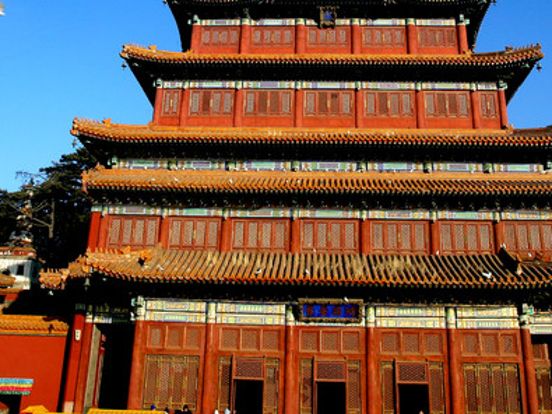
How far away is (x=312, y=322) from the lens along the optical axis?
1000 inches

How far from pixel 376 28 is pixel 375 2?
1230 mm

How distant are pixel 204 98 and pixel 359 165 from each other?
7.45 metres

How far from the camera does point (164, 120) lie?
99.3 ft

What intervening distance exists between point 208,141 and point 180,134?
1163 millimetres

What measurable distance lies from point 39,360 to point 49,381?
2.76 ft

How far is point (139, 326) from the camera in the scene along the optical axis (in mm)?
25701

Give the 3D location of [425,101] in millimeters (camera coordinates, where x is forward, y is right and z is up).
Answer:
(29690, 6430, 4598)

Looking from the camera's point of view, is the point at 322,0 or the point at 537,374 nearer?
the point at 537,374

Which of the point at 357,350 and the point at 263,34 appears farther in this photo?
the point at 263,34

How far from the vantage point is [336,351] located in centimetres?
2528

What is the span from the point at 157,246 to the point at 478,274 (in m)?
11.9

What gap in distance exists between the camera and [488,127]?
2904 cm

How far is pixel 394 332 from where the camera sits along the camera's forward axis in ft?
82.9

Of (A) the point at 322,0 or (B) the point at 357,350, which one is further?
(A) the point at 322,0

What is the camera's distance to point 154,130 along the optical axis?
2857 centimetres

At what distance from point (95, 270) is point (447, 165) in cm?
1405

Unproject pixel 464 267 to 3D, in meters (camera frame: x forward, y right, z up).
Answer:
(25.49, 6.72, -2.04)

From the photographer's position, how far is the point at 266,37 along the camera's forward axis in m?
31.2

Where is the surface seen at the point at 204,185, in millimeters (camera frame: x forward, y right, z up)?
(26965, -2709, 931)

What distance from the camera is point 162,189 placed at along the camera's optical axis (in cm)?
2733
